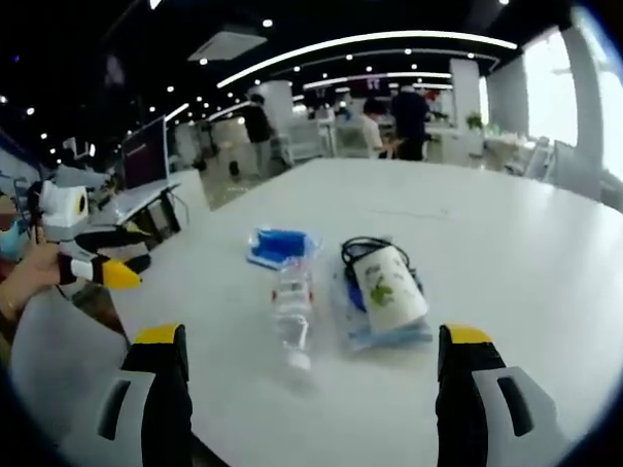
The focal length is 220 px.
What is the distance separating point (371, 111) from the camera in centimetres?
205.7

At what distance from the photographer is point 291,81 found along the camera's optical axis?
441.9cm

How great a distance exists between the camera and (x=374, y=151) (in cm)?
222.3

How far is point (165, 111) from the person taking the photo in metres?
3.722

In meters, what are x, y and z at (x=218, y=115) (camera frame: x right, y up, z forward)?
(-2.227, 2.832, 4.362)

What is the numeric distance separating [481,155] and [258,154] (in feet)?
11.955

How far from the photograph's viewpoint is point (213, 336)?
0.851ft

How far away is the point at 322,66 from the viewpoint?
4187mm

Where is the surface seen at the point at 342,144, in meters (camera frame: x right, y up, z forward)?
(0.376, 1.083, 2.486)

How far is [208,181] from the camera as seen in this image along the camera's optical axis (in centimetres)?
446.1

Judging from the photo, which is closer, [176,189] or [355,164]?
[355,164]

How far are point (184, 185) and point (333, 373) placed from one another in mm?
1997

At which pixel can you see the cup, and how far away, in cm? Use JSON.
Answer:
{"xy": [391, 289], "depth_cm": 19.9}

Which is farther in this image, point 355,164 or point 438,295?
point 355,164

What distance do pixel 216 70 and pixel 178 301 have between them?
5.024 metres

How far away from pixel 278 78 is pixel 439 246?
5645mm

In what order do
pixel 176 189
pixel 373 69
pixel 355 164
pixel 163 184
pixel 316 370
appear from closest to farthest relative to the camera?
pixel 316 370, pixel 163 184, pixel 355 164, pixel 176 189, pixel 373 69

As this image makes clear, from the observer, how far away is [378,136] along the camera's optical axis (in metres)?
2.132
